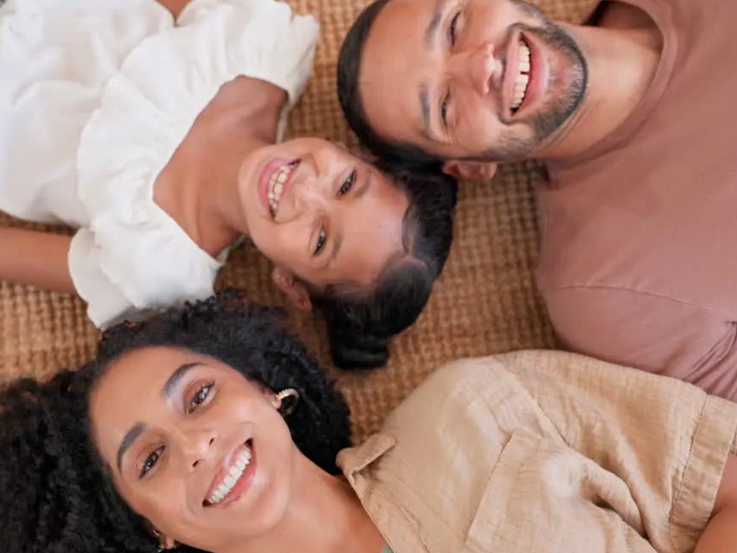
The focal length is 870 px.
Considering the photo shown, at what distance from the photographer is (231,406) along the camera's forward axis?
0.92 meters

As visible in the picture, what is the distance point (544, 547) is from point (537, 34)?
571mm

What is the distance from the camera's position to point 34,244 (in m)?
1.12

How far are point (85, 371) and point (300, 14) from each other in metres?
0.60

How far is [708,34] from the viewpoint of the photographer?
1.01m

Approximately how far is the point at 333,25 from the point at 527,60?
0.38 meters

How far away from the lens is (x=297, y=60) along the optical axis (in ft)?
3.81

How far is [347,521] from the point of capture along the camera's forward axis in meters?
1.00

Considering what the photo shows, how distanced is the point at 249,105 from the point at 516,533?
0.64 meters

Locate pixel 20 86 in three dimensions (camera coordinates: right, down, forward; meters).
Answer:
(-0.45, -0.24, 1.12)

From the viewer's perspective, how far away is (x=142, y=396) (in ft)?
3.00

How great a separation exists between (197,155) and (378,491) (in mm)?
491

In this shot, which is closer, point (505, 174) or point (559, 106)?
point (559, 106)

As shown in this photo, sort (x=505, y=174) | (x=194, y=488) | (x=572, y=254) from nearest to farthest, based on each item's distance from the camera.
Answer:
(x=194, y=488), (x=572, y=254), (x=505, y=174)

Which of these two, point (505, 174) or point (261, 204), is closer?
point (261, 204)

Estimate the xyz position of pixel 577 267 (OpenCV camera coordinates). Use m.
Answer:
(0.25, -0.01, 1.04)

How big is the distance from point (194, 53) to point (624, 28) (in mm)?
549

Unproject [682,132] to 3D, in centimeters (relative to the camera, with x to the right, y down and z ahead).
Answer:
(36, -17, 102)

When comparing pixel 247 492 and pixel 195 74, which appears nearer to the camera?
pixel 247 492

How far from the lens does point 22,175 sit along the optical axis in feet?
3.67

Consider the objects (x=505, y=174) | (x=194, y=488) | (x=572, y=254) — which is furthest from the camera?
(x=505, y=174)

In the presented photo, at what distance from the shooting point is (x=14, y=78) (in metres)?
1.11

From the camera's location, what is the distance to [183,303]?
1122 millimetres
